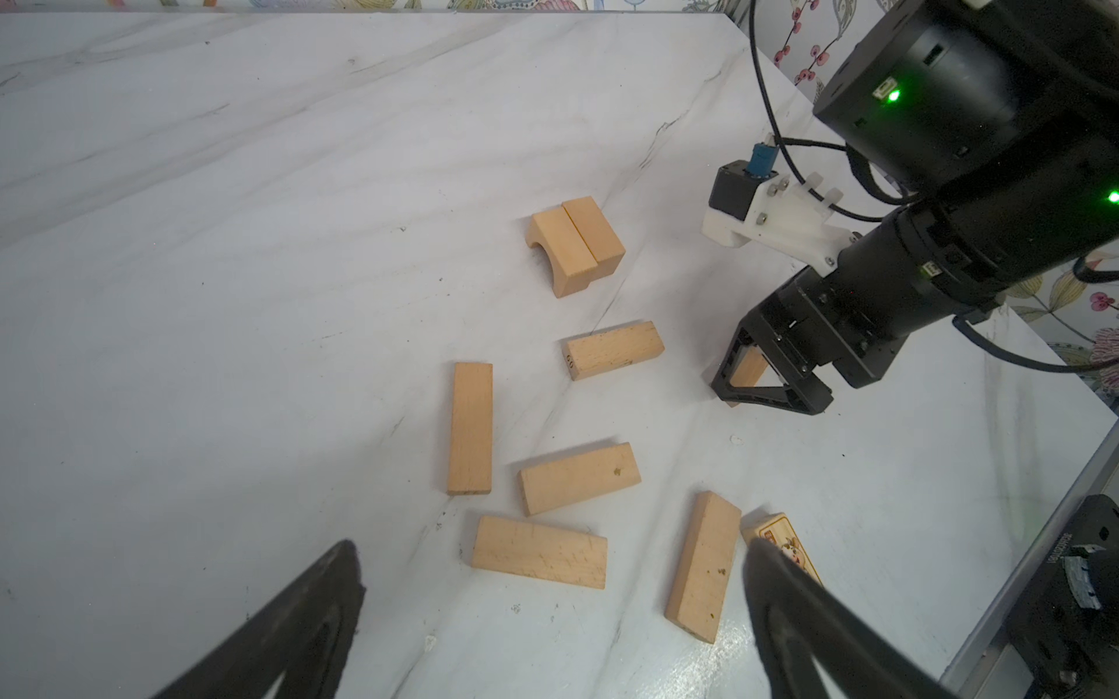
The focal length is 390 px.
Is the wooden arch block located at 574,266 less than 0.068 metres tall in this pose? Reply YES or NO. YES
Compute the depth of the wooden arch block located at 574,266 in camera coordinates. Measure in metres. 0.296
